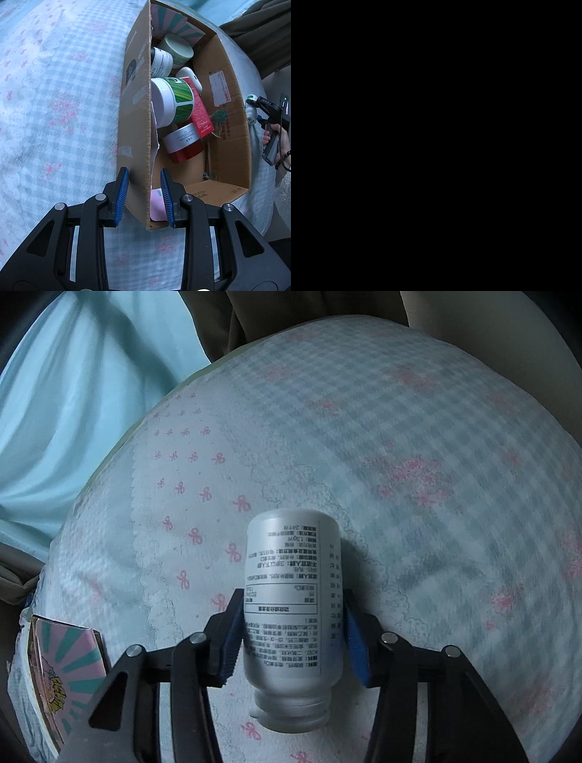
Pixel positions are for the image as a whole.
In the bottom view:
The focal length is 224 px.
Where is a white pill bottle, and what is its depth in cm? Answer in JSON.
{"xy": [293, 592], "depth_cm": 8.4}
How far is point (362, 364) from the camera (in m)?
0.170
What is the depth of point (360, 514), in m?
0.125
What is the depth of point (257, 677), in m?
0.078
